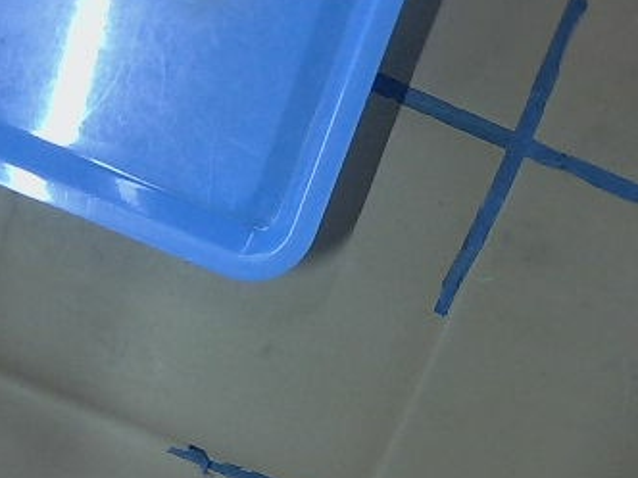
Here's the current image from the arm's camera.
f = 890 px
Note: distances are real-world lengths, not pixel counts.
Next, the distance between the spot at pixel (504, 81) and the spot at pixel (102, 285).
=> roughly 9.8 in
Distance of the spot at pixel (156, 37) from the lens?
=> roughly 19.2 in
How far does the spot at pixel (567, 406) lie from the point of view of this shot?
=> roughly 19.0 in
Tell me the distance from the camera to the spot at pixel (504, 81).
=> roughly 18.1 in
